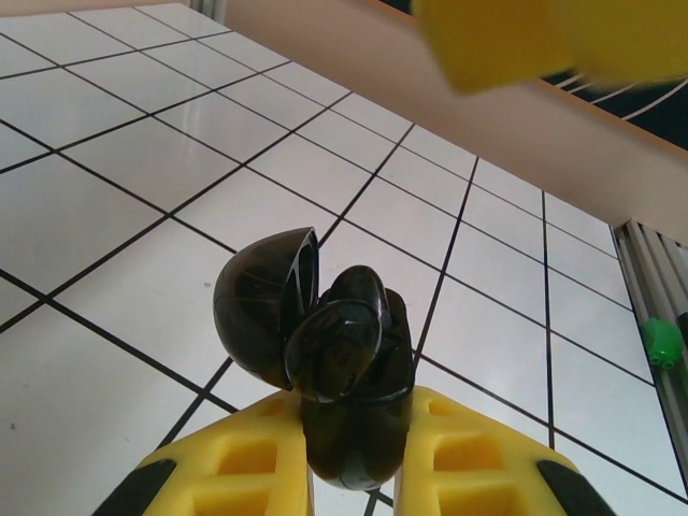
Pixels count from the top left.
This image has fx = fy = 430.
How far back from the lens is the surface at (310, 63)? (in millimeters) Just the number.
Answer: 669
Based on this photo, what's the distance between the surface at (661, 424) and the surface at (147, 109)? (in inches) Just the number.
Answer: 19.9
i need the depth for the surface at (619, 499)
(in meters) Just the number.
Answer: 0.259
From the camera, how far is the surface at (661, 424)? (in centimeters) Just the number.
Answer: 32.2
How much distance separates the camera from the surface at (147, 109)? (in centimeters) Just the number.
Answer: 39.3
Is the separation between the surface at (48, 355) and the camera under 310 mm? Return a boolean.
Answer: true
